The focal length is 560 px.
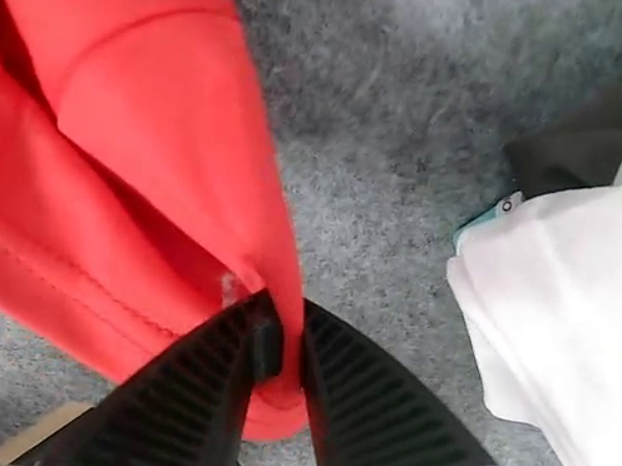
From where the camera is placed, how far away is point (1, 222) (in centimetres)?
18.1

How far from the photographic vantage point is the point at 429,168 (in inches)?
7.45

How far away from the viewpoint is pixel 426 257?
0.669 feet

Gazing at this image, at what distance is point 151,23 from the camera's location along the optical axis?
14.2cm

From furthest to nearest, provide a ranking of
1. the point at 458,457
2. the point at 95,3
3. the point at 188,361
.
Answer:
1. the point at 95,3
2. the point at 188,361
3. the point at 458,457

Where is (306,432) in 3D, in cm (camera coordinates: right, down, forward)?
(-0.2, 8.4, 24.0)

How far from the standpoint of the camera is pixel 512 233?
5.04 inches

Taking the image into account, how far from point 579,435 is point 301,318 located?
0.079m

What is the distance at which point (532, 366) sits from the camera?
0.141m

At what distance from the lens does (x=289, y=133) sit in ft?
0.609

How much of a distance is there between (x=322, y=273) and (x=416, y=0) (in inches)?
3.86

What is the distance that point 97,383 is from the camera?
9.19 inches

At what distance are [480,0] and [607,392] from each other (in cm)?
11.4

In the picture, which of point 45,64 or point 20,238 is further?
point 20,238

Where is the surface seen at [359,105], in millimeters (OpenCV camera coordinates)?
(16, -41, 181)

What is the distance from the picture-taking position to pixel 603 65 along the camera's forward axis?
17.3cm

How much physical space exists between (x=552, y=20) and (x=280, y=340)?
0.126m

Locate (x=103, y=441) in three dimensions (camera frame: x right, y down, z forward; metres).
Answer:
(-0.030, 0.030, 0.084)

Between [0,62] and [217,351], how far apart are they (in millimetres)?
111

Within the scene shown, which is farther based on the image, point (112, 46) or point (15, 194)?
point (15, 194)

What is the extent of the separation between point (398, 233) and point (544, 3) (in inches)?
3.39

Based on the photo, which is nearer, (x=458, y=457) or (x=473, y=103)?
(x=458, y=457)

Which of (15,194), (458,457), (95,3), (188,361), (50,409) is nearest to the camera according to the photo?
(458,457)
